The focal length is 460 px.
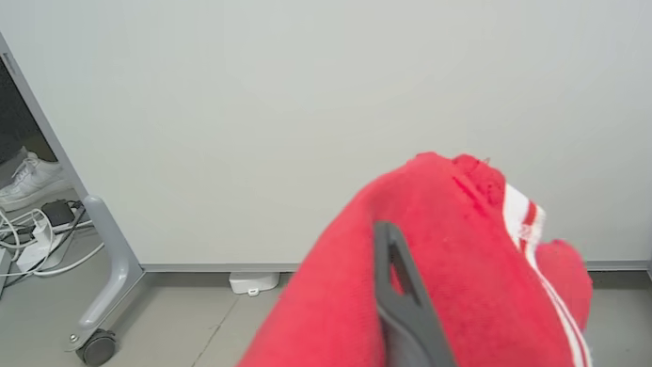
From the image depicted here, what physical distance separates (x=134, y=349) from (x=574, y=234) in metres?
0.780

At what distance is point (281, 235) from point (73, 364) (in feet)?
1.478

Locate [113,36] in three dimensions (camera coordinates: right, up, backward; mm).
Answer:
(-297, 206, -683)

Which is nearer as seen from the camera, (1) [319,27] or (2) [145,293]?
(1) [319,27]

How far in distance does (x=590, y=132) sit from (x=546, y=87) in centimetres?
8.8

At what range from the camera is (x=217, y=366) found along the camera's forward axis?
0.762 meters

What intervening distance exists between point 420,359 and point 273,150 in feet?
2.151

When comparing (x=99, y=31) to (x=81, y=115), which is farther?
(x=81, y=115)

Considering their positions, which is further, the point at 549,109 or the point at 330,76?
the point at 330,76

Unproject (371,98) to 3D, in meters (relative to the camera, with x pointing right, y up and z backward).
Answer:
(0.061, 0.115, -0.627)

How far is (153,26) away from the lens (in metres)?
0.657

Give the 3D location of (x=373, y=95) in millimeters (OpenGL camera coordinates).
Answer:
(63, 118, -623)

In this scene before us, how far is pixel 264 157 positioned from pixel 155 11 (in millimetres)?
243

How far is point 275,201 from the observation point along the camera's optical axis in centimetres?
76.6

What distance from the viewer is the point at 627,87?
1.737 ft

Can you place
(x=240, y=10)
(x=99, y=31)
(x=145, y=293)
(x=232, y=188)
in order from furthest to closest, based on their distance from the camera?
(x=145, y=293) → (x=232, y=188) → (x=99, y=31) → (x=240, y=10)

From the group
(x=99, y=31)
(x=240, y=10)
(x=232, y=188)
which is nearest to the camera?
(x=240, y=10)

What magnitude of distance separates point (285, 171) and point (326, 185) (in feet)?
0.224

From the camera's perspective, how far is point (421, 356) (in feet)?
0.224

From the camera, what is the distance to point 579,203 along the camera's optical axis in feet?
2.050

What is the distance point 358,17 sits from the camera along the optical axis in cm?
57.6

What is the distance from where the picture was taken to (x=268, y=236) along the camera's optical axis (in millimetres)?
812

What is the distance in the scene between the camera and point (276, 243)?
0.815 m
